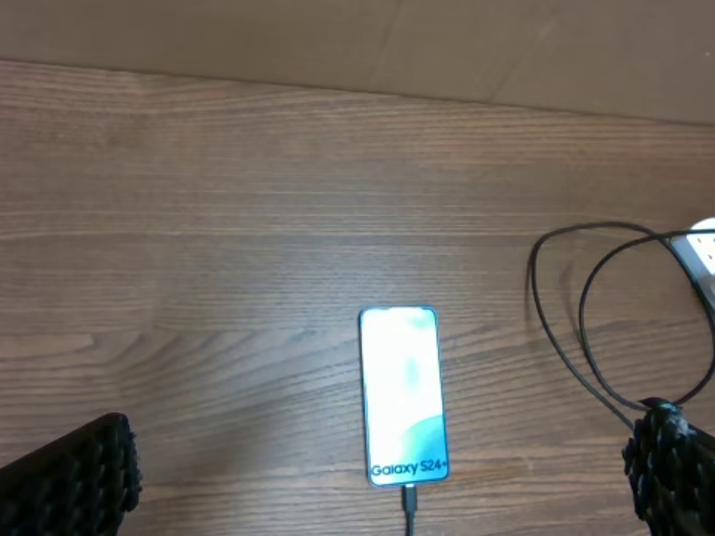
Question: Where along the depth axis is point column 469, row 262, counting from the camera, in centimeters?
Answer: 50.2 centimeters.

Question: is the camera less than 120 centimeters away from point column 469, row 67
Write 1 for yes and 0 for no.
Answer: 1

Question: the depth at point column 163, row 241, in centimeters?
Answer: 44.0 centimeters.

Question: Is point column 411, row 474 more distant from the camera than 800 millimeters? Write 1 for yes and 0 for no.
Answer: 0

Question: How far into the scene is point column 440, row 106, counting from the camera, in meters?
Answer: 0.541 meters.

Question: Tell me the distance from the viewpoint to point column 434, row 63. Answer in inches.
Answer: 19.0 inches.

